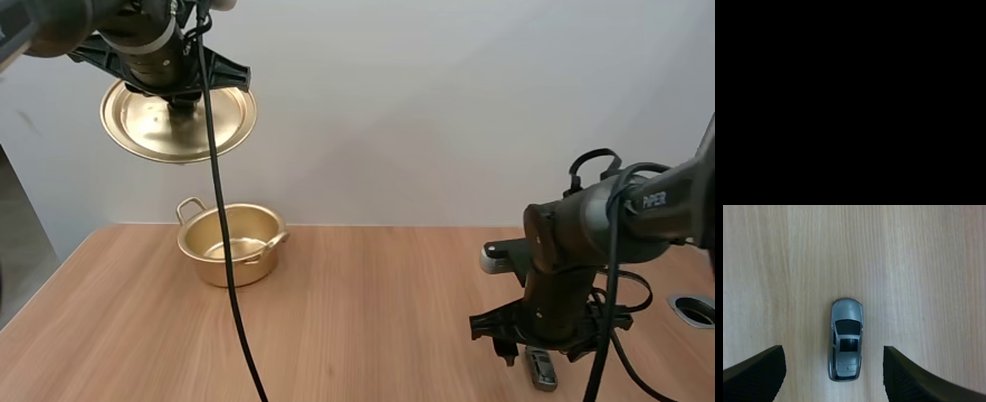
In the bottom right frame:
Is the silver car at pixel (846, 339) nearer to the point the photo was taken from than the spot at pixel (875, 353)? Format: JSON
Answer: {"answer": true}
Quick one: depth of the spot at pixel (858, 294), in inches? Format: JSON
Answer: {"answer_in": 6.2}
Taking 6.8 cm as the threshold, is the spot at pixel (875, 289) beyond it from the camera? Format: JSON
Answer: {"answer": true}
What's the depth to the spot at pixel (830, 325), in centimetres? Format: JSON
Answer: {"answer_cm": 15.3}
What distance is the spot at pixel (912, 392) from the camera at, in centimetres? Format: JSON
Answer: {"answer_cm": 7.0}
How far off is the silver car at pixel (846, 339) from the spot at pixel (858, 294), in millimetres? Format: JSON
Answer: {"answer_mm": 44}
